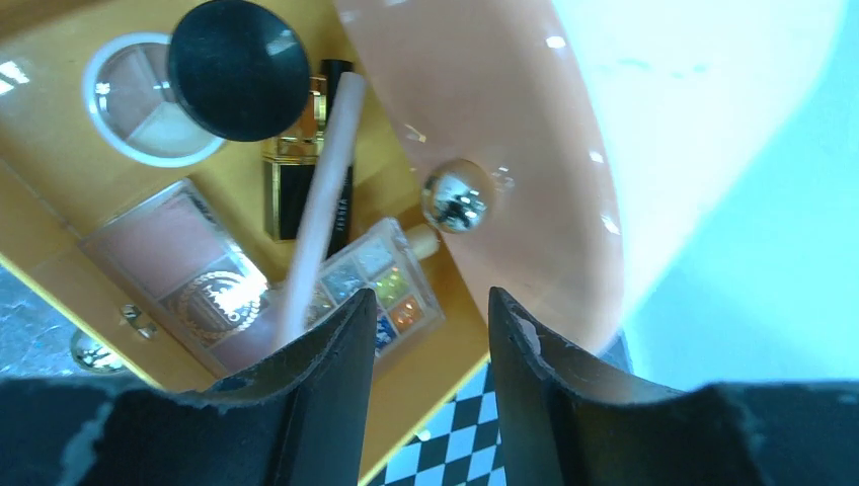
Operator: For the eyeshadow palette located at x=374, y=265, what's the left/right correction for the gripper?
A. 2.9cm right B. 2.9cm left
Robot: B.
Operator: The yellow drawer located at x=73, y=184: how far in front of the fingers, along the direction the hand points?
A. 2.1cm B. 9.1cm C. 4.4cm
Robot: C.
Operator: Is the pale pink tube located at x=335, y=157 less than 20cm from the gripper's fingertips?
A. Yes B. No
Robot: A.
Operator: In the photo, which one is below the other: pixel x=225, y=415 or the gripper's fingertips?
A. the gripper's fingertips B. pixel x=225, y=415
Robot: B.
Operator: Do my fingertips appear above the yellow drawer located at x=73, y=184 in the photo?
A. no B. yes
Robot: A.
